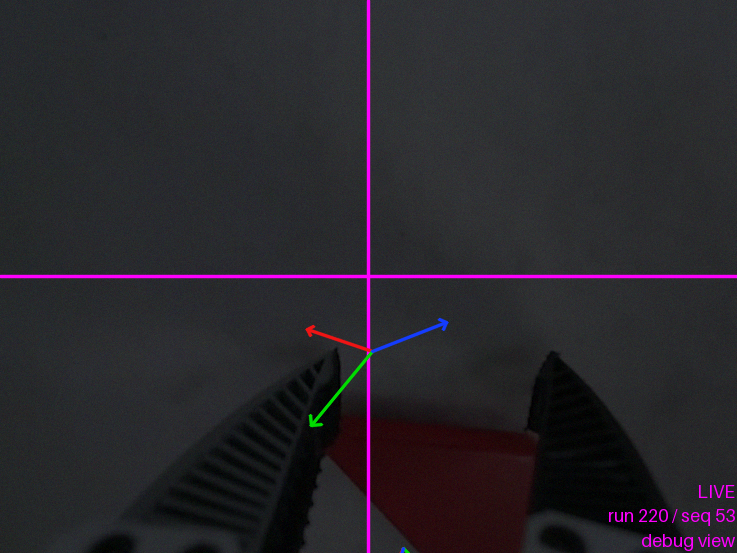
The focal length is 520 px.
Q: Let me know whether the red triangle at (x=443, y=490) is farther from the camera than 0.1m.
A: Yes
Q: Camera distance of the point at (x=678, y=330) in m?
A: 0.120m
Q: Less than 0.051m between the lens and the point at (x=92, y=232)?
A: No
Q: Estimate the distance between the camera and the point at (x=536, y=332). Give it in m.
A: 0.121m
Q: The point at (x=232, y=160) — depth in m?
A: 0.110m
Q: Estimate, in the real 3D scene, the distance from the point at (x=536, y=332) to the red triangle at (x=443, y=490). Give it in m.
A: 0.045m
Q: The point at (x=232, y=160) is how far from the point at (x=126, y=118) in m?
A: 0.023m
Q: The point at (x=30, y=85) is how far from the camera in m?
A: 0.106m
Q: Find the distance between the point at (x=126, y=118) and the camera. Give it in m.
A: 0.108m
